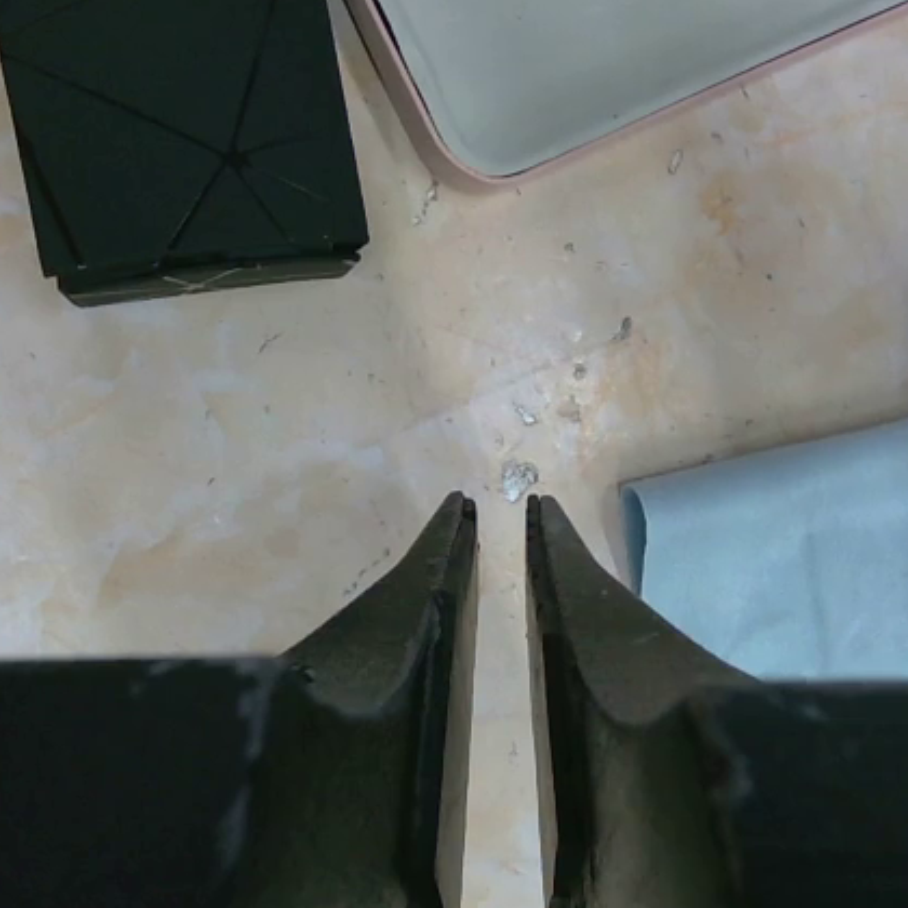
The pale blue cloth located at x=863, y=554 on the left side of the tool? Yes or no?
no
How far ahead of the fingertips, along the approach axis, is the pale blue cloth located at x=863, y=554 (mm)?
28
